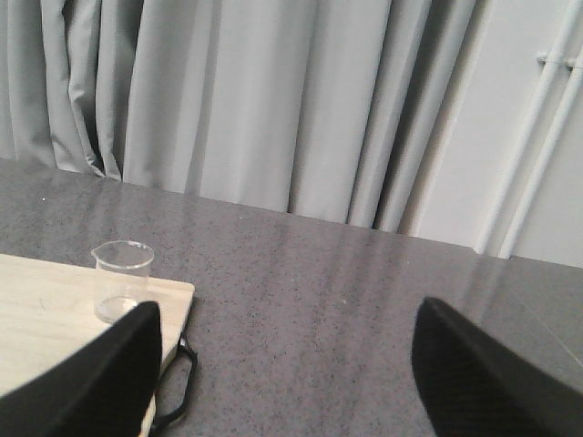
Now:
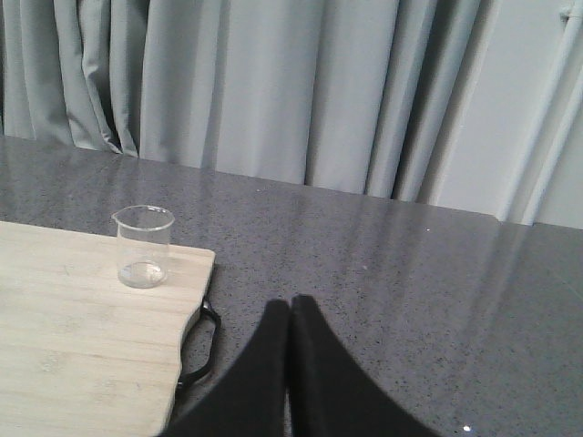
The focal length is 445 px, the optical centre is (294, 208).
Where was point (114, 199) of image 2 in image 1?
[94, 226]
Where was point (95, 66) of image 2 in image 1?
[81, 91]
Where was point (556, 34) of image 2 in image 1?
[533, 76]
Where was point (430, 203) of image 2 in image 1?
[410, 234]
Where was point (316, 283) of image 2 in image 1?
[295, 318]
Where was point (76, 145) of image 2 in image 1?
[59, 167]
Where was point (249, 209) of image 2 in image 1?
[231, 238]
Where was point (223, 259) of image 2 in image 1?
[203, 291]
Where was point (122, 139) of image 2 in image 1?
[106, 163]
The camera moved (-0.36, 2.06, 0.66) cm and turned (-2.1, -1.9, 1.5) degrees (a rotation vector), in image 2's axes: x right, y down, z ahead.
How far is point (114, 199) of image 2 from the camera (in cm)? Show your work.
Match in image 1: (94, 226)
Lens distortion: small
Without the rotation = (94, 226) rotated by (2.1, 1.9, -1.5) degrees = (112, 214)
Disparity in y = 214 - 199 = 15 px
Pixels from centre = 214 - 208 = 6 px
Depth = (focal length * move down - pixels from centre * move ahead) / disparity = (445 * 2.06 - 6 * 0.66) / 15 = (916.7 - 3.96) / 15 = 912.74 / 15 = 60.8 cm
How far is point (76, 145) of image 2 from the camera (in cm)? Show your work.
Match in image 1: (59, 167)
Lens distortion: small
Without the rotation = (59, 167) rotated by (2.1, 1.9, -1.5) degrees = (76, 157)
Disparity in y = 157 - 145 = 12 px
Pixels from centre = 157 - 208 = -51 px
Depth = (focal length * move down - pixels from centre * move ahead) / disparity = (445 * 2.06 - (-51) * 0.66) / 12 = (916.7 - (-33.66)) / 12 = 950.36 / 12 = 79.2 cm
